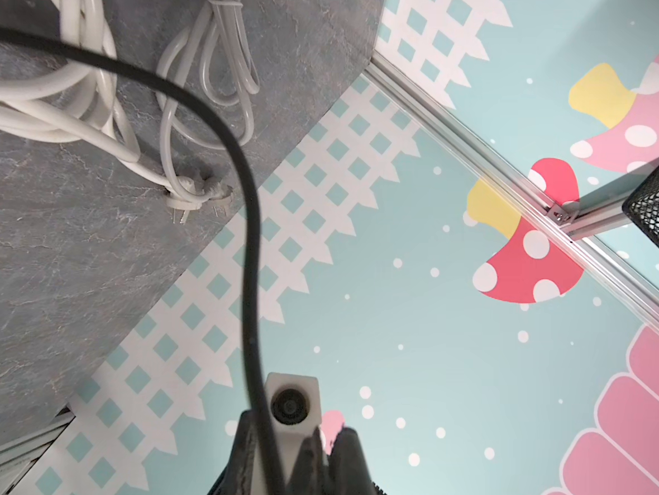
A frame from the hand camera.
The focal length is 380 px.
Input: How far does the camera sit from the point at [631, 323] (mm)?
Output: about 640 mm
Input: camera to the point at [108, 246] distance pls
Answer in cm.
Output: about 35.0 cm
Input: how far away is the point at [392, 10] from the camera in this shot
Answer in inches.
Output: about 23.0 in
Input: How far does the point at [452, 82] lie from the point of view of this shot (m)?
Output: about 0.610 m
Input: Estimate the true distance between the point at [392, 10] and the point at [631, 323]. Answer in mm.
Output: about 626 mm
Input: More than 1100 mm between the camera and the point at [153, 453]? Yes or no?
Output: no
